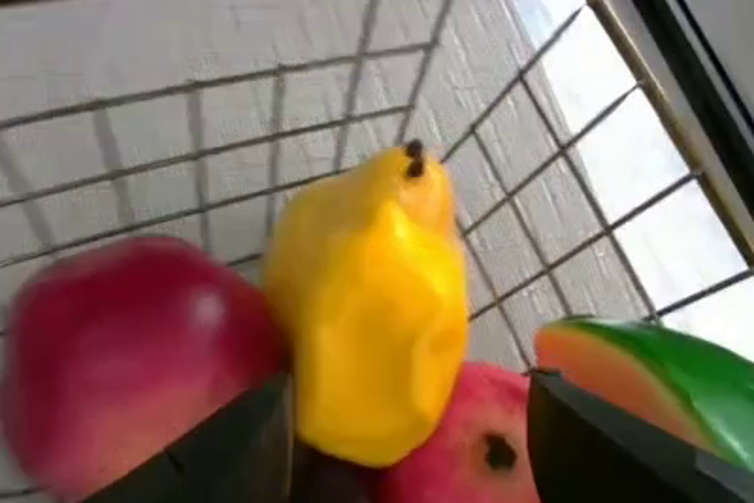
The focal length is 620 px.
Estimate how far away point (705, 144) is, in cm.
32.4
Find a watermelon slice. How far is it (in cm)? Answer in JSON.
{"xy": [711, 428], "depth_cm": 12.6}
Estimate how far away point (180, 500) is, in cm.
6.3
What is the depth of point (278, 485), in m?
0.090
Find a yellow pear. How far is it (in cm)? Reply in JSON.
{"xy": [374, 306], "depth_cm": 14.1}
